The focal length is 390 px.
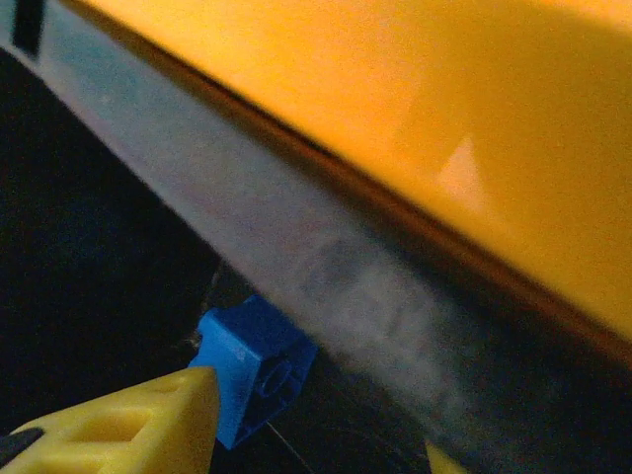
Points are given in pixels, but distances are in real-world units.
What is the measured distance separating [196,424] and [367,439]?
62 millimetres

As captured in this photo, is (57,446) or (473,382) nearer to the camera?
(473,382)

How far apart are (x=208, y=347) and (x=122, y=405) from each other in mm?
39

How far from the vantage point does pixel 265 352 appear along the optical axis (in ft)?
0.336

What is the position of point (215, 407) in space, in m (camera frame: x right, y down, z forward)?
(-0.022, 0.039, 0.089)

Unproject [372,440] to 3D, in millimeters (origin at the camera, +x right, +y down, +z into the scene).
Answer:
(18, 61, 116)

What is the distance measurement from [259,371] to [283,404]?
0.095 ft

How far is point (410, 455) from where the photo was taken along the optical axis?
0.358 ft

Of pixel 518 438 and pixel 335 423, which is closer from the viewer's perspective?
pixel 518 438

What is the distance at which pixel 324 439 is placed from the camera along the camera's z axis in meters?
0.127

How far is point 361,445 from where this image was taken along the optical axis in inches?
4.66

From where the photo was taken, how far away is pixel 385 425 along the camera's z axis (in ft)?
0.370

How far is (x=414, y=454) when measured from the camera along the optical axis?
0.356 feet

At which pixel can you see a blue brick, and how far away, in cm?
[255, 367], 10.1 cm

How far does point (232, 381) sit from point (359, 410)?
0.040 meters

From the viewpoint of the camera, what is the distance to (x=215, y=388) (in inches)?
3.50

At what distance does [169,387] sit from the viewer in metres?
0.079
